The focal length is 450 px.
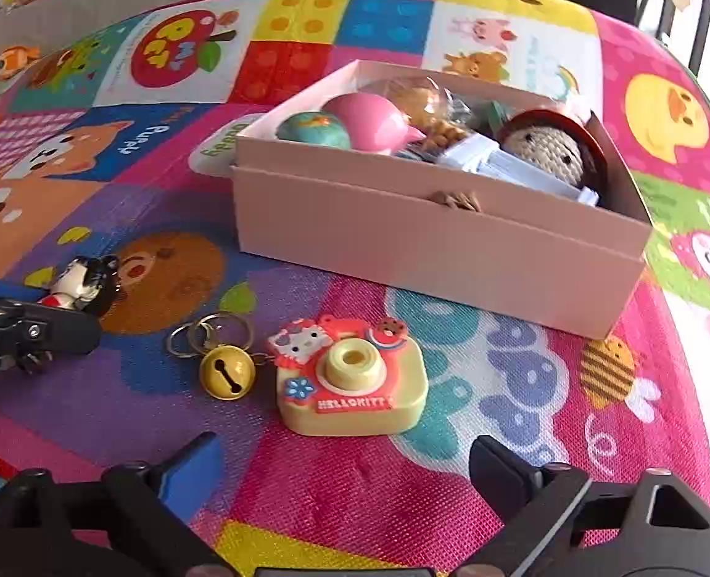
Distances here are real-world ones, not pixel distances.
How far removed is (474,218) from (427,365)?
0.217 feet

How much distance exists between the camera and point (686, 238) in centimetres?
30.9

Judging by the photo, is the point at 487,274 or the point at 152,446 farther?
the point at 487,274

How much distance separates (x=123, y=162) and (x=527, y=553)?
0.387m

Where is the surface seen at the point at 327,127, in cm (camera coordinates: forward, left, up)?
(20.5, 1.3, 7.5)

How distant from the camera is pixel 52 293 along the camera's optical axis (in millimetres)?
177

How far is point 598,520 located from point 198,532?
12.0cm

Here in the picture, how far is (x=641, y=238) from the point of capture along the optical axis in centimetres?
16.9

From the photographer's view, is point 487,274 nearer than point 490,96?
Yes

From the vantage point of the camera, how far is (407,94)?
0.279 meters

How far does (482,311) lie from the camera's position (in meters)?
0.219

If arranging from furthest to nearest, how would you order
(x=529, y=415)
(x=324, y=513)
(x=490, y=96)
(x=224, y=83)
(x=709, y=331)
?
(x=224, y=83) → (x=490, y=96) → (x=709, y=331) → (x=529, y=415) → (x=324, y=513)

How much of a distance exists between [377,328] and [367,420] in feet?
0.122

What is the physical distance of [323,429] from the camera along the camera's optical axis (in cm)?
15.7

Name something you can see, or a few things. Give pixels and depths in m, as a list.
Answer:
- gold bell (227, 373): 0.164 m
- pink open box (437, 237): 0.203 m

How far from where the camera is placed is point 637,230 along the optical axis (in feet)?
0.552

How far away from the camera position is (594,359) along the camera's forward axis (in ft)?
0.652

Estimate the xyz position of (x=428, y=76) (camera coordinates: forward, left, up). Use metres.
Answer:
(0.336, -0.058, 0.170)
